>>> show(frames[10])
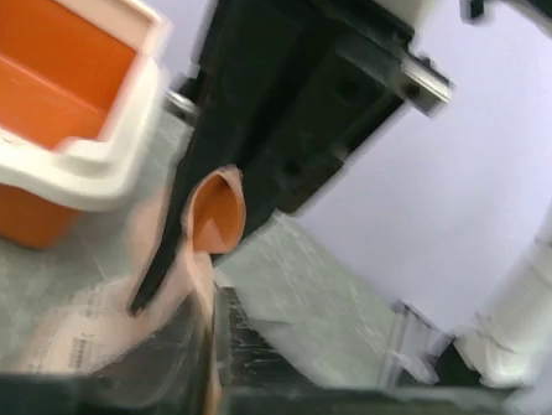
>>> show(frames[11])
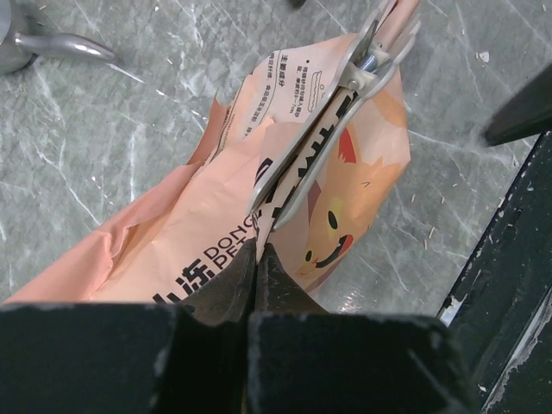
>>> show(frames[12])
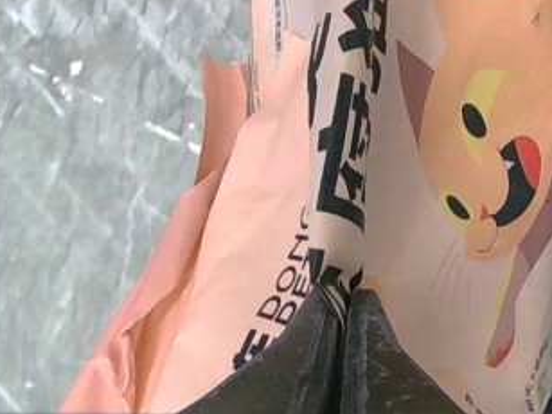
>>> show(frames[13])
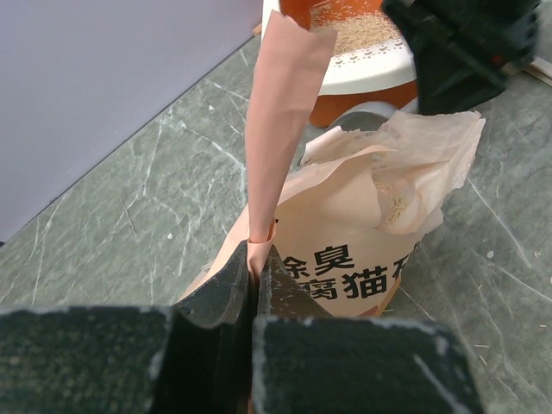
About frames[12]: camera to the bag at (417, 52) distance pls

about 6.7in

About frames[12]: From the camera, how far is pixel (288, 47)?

about 7.9in

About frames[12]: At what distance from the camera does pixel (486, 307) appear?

about 7.3in

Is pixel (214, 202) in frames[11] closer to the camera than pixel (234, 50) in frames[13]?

yes

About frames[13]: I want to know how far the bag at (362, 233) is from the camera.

about 6.9in

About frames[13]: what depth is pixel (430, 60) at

about 9.4in

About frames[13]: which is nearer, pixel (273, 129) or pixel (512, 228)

pixel (273, 129)

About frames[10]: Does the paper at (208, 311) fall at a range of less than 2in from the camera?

no

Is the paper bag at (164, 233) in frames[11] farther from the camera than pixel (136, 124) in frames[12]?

no

